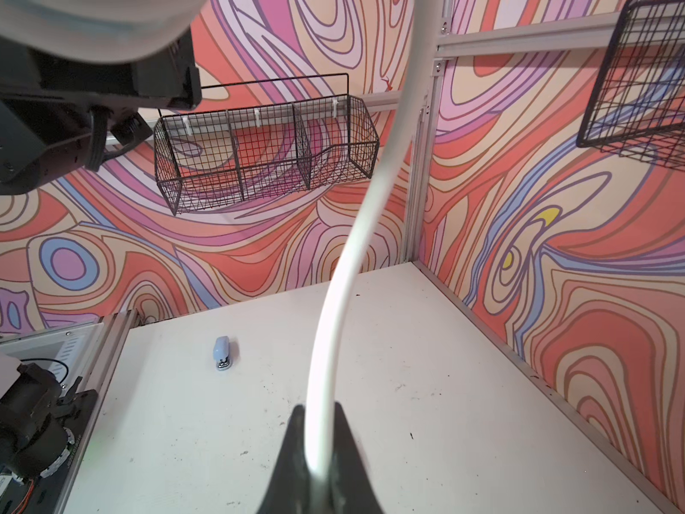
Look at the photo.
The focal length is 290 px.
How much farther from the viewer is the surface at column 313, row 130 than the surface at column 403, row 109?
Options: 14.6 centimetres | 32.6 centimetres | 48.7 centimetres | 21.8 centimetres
48.7 centimetres
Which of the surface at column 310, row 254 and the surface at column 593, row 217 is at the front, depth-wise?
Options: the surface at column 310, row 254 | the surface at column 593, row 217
the surface at column 593, row 217
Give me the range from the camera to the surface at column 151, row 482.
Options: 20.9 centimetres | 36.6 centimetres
36.6 centimetres
